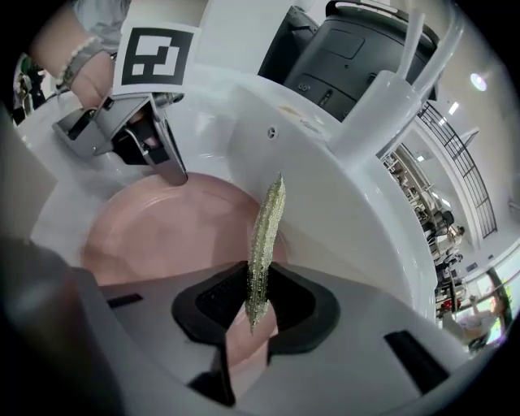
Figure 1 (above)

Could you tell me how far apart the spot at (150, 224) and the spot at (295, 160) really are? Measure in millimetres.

213 mm

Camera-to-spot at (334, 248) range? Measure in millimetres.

120 mm

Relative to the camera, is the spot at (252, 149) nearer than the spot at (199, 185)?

no

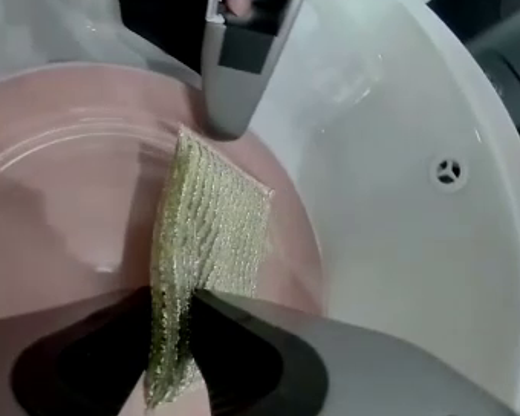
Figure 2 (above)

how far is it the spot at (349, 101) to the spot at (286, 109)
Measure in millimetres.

60 mm

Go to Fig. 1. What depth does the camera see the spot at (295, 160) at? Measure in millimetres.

150 mm

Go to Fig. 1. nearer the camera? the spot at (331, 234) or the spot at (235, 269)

the spot at (235, 269)

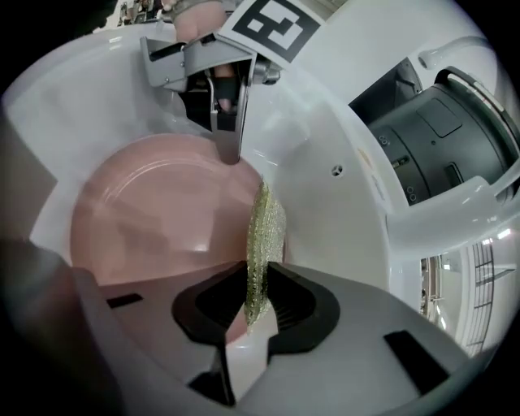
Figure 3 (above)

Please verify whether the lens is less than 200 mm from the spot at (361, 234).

yes

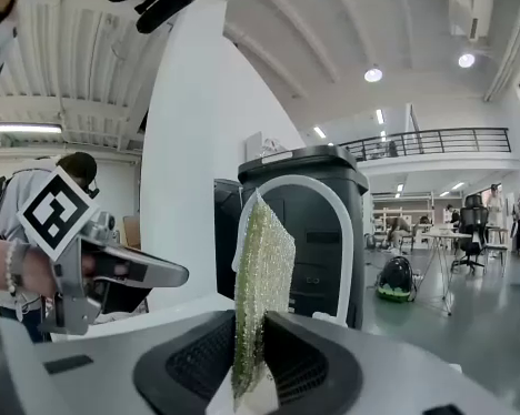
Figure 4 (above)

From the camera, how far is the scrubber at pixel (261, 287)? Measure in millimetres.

97 mm

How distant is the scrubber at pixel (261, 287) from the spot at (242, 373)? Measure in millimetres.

60 mm

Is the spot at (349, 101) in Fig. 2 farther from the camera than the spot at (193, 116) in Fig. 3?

yes

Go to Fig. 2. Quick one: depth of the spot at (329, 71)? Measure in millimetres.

188 mm

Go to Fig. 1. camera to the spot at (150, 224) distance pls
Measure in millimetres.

132 mm

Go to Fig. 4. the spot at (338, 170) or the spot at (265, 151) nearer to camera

the spot at (338, 170)

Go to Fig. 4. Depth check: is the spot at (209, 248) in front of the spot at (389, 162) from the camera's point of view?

yes

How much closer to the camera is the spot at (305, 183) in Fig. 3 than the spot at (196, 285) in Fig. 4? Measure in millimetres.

368 mm

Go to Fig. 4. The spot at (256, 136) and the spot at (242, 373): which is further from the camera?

the spot at (256, 136)

